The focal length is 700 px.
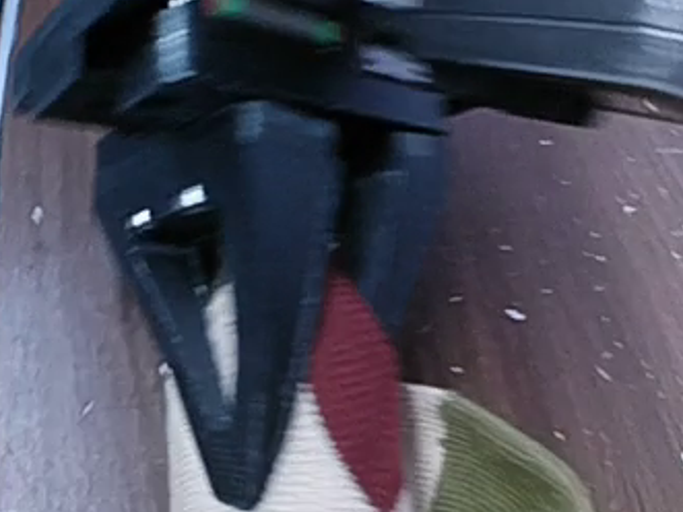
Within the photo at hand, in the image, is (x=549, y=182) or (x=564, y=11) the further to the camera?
(x=549, y=182)

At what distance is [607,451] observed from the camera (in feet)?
0.631

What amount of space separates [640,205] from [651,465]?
3.88 inches

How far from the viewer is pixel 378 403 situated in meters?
0.135

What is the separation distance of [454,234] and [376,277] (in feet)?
0.288

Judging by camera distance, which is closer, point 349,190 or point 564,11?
point 564,11

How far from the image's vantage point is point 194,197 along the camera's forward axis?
13.5 centimetres

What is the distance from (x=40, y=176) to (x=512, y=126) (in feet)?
0.548

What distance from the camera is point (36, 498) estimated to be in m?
0.157

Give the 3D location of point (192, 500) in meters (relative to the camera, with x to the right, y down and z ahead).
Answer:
(-0.030, 0.051, 0.137)

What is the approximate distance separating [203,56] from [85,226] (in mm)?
106

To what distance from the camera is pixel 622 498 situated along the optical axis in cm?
18.5

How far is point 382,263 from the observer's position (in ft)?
0.462

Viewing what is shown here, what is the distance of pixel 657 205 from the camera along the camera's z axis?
247 mm

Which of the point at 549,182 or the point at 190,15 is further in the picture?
the point at 549,182

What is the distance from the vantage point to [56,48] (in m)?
0.124

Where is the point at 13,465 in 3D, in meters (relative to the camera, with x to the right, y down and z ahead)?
(-0.083, 0.055, 0.160)

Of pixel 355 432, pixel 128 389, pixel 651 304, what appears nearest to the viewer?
pixel 355 432

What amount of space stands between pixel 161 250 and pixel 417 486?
82 millimetres

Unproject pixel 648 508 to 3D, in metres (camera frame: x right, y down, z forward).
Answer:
(0.091, 0.075, 0.185)

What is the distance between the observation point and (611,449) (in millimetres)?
193

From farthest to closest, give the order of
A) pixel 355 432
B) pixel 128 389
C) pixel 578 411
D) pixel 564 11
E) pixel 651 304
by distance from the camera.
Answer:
pixel 651 304
pixel 578 411
pixel 128 389
pixel 355 432
pixel 564 11

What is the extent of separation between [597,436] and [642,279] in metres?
0.062
